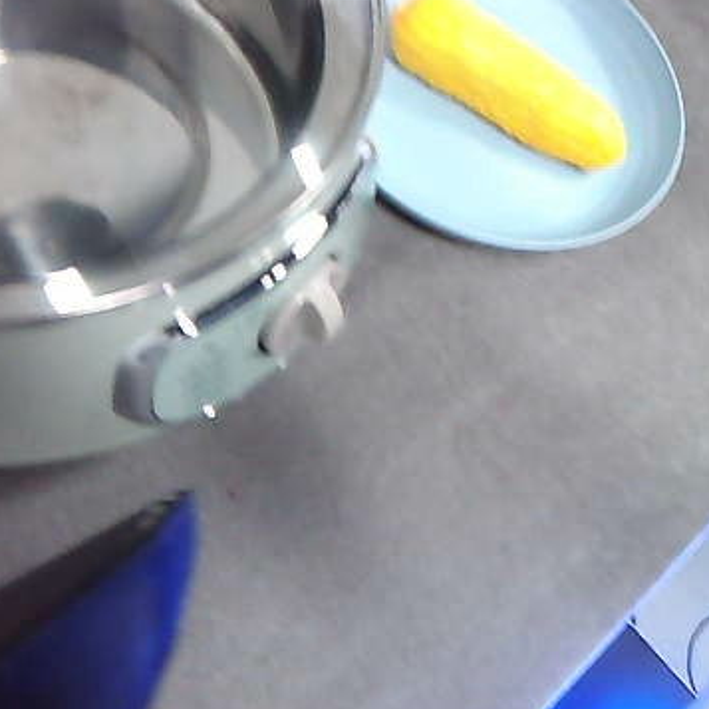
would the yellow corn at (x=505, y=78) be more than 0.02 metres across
Yep

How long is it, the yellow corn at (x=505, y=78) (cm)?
13.5 centimetres

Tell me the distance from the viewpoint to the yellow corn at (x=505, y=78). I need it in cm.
44.1 centimetres

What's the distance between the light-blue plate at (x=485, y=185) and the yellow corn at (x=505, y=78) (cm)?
5.3 centimetres

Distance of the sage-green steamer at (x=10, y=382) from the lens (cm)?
25.1 centimetres

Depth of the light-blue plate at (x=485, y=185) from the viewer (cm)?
44.9 centimetres

